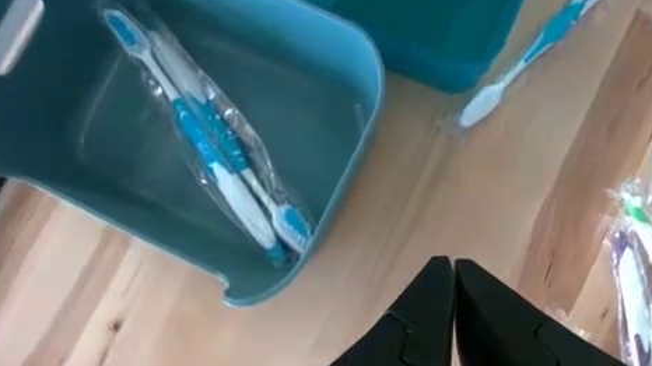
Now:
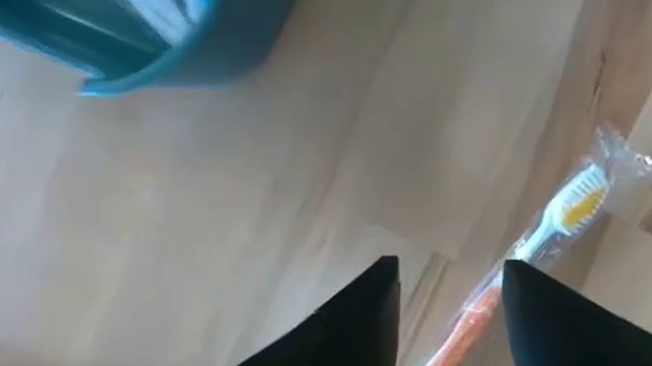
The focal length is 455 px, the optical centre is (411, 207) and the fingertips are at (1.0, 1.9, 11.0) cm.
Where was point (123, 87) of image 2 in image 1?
[251, 304]
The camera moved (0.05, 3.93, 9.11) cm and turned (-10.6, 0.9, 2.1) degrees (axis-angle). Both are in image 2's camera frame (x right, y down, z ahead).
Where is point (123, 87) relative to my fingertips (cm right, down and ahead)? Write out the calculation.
In image 1: (251, 304)
Lens distortion: small
With the camera's turn undone = (251, 304) rotated by (10.6, -0.9, -2.1) degrees = (249, 224)
Parallax in y = 224 − 87 = 137 px
Pixels from centre = 224 − 207 = 17 px
Depth = (focal length × move down − pixels from centre × move ahead) / parallax = (455 × 3.93 − 17 × 9.11) / 137 = (1788.15 − 154.87) / 137 = 1633.28 / 137 = 11.9 cm
Right of the camera = (x − centre x) × depth / focal length = (123 − 411) × 11.9 / 455 = -7.5 cm
Down from the camera = (y − centre y) × depth / focal length = (87 − 207) × 11.9 / 455 = -3.1 cm
Offset = (right, down, depth) − fingertips = (-7.5, -3.1, 11.9) − (1.0, 1.9, 11.0) = (-8.5, -5.0, 0.9) cm
Between the fingers? no
